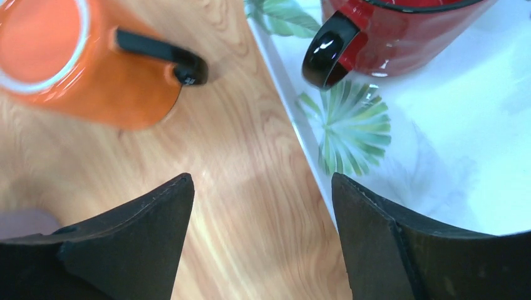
Question: Suppose the orange mug @ (94, 69) stays put and the red mug @ (401, 32) gets nudged away from it. Seen from the camera, does the red mug @ (401, 32) slide right or left? Format: JSON
Answer: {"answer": "right"}

Question: Seen from the camera, does reaching the red mug @ (401, 32) from its right put the hand between the orange mug @ (94, 69) and the red mug @ (401, 32)? Format: JSON
Answer: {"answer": "no"}

